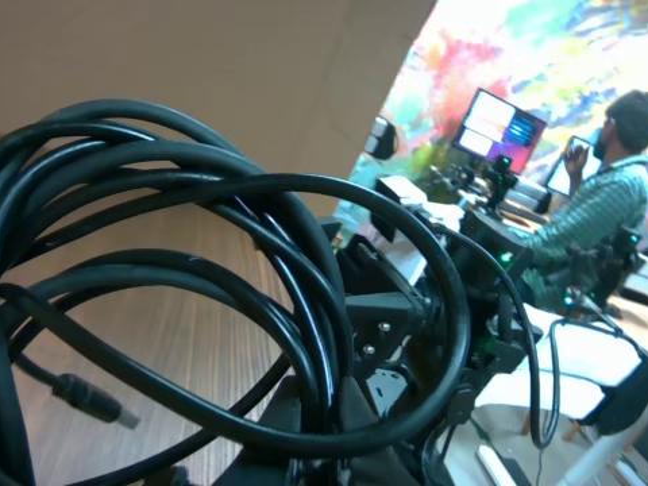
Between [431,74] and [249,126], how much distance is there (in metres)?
1.709

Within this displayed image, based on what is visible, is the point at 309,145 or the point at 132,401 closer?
the point at 132,401

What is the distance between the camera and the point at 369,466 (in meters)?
0.060

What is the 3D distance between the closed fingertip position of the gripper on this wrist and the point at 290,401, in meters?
0.017

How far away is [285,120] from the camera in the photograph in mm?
853

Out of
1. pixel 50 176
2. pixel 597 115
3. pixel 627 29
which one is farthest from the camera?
pixel 597 115

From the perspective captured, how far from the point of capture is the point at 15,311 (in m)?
0.094

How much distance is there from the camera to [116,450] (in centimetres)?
37.5

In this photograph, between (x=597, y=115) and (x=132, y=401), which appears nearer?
(x=132, y=401)

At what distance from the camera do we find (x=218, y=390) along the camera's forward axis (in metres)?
0.481

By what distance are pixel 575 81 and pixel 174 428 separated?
2.732 meters

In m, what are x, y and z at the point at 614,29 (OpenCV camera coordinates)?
(1.547, -1.139, 2.311)

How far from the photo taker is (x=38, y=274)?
505mm

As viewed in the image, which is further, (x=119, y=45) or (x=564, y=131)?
(x=564, y=131)

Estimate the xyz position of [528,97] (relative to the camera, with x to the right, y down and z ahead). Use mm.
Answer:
(1127, -801, 2405)

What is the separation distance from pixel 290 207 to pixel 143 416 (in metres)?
0.394

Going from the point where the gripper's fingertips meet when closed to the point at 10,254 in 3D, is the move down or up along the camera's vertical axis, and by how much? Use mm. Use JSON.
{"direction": "up", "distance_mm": 31}

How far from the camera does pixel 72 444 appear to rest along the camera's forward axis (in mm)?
363

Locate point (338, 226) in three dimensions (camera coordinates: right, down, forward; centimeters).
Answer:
(1.2, -1.5, 37.6)

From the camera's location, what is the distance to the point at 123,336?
0.486m

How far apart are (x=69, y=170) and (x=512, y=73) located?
8.617 ft

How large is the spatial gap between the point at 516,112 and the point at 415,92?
577 millimetres

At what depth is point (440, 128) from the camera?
2.404m

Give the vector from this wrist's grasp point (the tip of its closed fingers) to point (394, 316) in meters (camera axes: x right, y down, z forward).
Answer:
(0.049, 0.015, 0.199)

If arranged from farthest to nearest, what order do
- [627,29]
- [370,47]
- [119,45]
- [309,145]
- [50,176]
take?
[627,29] → [309,145] → [370,47] → [119,45] → [50,176]

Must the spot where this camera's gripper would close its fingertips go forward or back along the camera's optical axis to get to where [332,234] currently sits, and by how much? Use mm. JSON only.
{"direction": "forward", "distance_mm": 284}

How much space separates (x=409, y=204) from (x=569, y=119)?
2.651 meters
